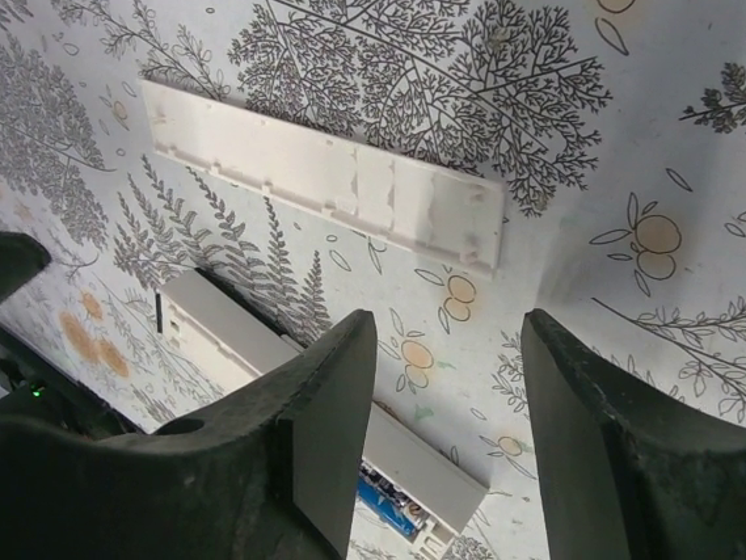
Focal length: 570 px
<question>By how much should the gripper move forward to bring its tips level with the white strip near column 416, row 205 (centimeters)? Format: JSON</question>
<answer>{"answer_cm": 3.4}</answer>
